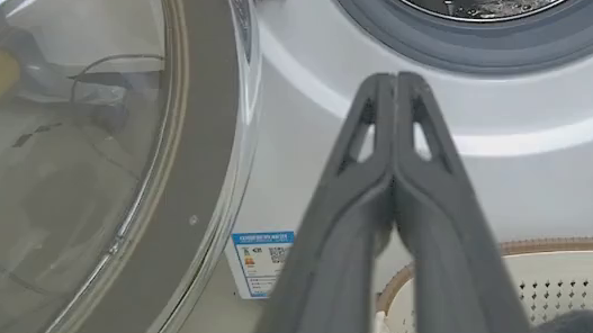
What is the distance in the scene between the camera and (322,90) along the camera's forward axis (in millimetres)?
502

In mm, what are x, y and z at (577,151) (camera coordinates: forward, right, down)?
(491, 264, -9)

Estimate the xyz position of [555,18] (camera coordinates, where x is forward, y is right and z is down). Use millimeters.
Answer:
(451, 231, -129)

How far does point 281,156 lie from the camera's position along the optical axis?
0.545 meters

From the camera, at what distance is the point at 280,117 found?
0.513 meters

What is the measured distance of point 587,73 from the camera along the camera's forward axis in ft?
1.495

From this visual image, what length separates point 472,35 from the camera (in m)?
0.471

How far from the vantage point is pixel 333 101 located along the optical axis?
0.504 metres

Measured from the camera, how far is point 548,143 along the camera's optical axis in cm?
49.5

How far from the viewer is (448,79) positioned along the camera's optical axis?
1.583 feet

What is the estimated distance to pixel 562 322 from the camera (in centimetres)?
48.7
